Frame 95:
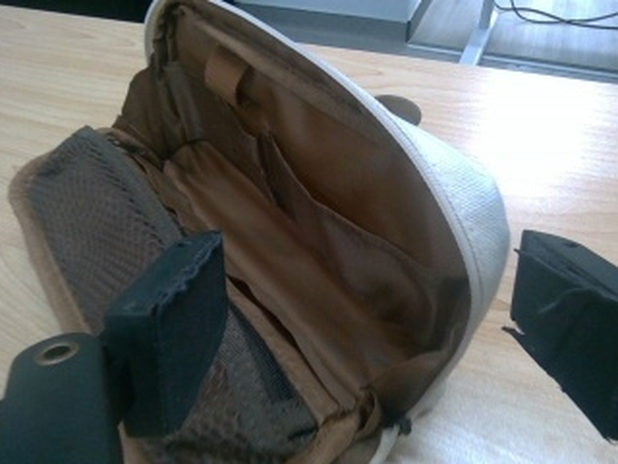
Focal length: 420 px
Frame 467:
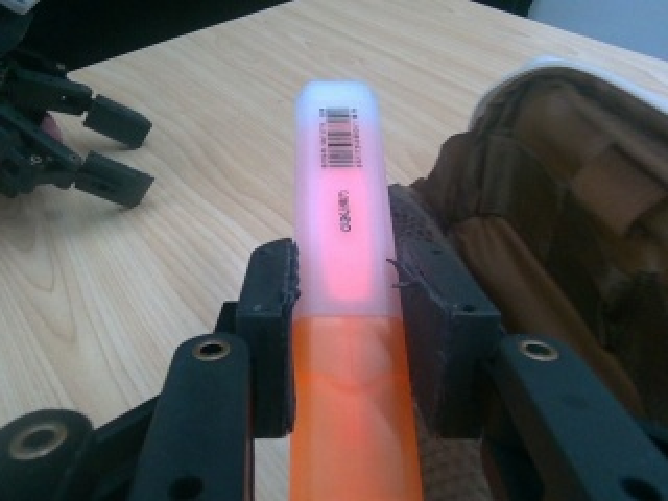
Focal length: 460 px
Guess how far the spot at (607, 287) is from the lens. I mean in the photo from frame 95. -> 6.7 cm
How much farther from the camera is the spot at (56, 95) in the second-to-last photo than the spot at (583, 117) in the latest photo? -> 19.9 cm
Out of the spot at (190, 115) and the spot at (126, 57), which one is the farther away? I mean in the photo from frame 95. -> the spot at (126, 57)
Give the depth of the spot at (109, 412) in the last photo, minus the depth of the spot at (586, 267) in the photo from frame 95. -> 11.5 cm
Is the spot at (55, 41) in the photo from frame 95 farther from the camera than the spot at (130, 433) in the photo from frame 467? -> yes
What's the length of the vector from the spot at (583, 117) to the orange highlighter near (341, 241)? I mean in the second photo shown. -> 11.6 cm
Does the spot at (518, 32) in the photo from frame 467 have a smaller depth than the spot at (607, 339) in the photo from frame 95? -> no
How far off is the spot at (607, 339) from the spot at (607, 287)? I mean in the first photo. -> 0.9 cm
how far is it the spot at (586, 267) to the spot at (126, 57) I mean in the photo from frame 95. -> 42.1 cm
